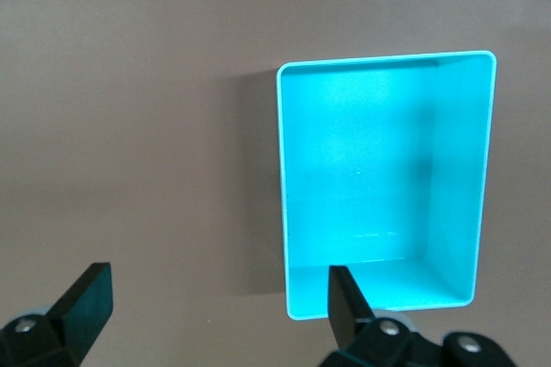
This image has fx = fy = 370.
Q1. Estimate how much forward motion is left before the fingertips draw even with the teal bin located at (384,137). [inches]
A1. 14.1 in along the approach axis.

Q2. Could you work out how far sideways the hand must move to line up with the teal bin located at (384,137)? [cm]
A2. Approximately 20.6 cm to the right.

